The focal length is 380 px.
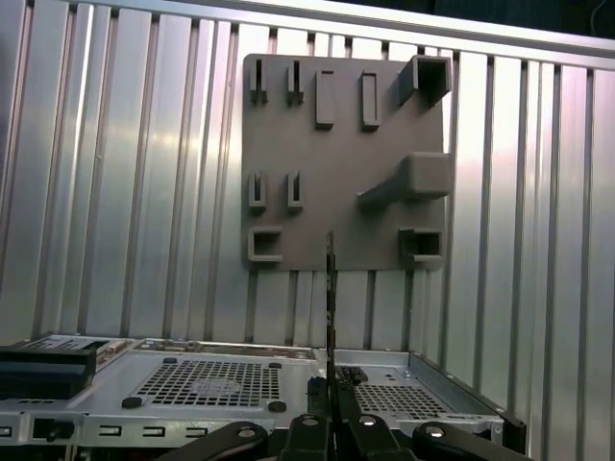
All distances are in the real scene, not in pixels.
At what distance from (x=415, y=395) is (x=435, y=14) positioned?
1369 millimetres

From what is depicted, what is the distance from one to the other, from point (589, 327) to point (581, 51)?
31.1cm

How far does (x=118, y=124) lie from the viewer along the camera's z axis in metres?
0.370

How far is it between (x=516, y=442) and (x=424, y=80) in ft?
1.069

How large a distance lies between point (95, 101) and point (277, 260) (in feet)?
0.784

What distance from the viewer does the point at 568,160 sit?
0.416m

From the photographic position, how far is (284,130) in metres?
0.380

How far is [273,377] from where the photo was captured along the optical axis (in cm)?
27.5

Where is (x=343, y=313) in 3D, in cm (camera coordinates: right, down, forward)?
(3.7, 7.8, 38.3)

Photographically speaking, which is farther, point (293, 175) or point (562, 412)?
point (562, 412)

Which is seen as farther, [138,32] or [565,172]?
[565,172]

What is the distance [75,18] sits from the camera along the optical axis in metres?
0.374

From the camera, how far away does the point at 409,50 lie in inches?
15.91

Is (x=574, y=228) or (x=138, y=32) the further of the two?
(x=574, y=228)

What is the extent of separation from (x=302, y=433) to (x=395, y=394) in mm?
215

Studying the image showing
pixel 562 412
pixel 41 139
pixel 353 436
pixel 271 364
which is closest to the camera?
pixel 353 436

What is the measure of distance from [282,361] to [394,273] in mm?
149

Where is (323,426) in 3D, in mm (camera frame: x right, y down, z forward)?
(5, 57, 112)

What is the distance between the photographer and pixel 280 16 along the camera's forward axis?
0.392m

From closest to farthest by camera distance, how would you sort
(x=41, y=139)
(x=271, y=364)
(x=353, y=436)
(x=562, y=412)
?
(x=353, y=436), (x=271, y=364), (x=41, y=139), (x=562, y=412)

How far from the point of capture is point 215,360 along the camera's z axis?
0.305m

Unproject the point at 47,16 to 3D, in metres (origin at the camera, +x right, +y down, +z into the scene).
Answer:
(-0.253, -0.214, 0.368)

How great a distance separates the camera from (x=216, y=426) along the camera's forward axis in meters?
0.202
